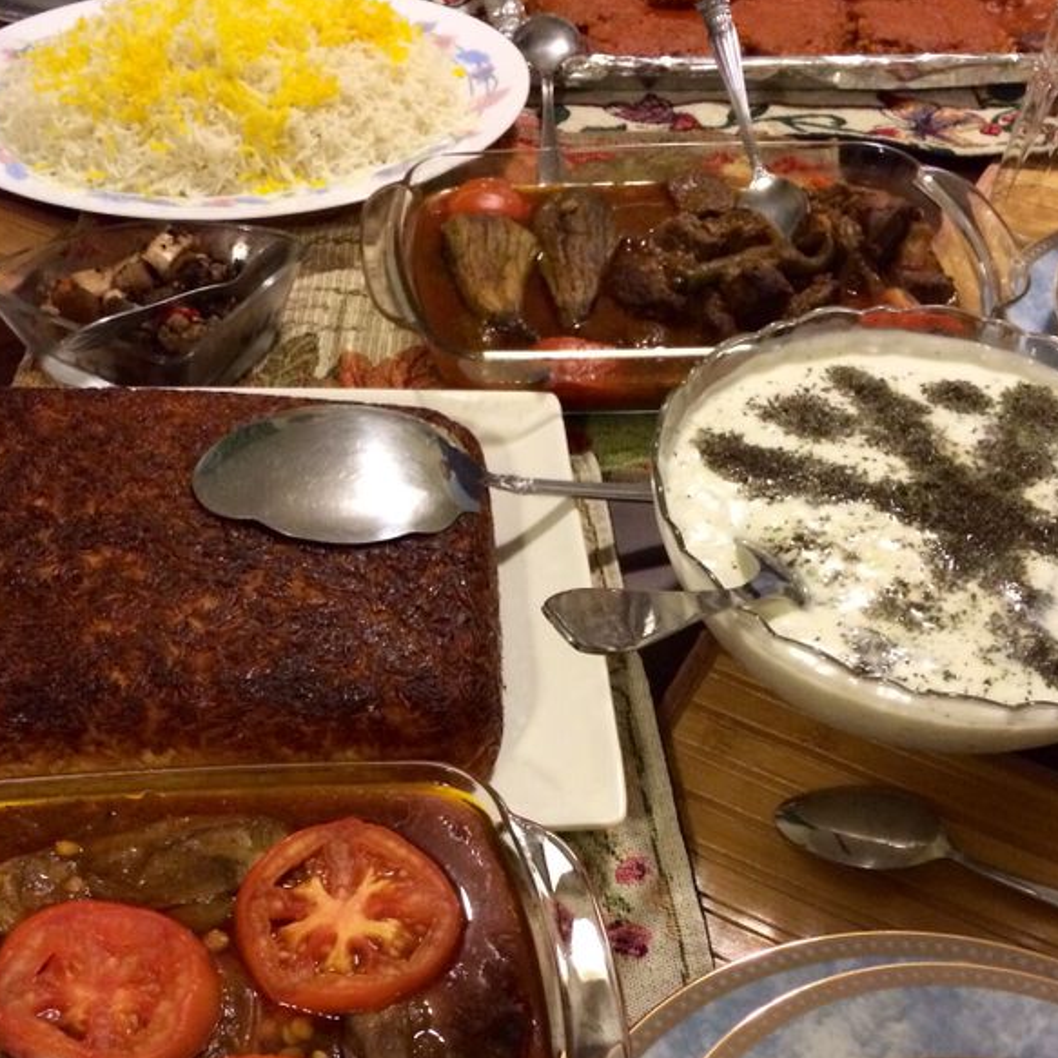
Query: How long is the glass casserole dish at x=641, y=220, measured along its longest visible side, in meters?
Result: 0.33 m
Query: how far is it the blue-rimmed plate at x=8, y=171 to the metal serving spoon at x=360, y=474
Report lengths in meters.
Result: 0.35 m
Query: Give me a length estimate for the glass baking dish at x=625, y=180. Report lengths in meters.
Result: 0.33 m
